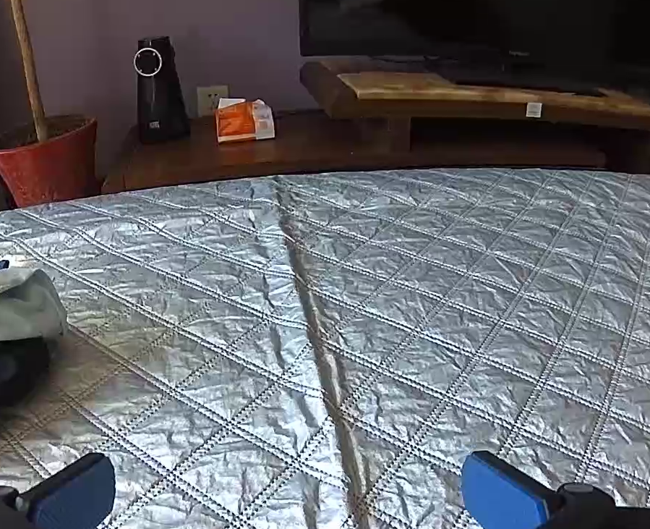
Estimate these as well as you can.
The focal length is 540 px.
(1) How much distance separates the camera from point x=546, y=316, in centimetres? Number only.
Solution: 43
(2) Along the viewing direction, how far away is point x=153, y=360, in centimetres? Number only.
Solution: 38
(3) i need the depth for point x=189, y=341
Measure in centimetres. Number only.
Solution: 40
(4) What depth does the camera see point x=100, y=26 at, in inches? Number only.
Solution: 51
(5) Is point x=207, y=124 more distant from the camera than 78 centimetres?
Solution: Yes
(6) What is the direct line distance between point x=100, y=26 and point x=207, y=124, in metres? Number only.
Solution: 0.43
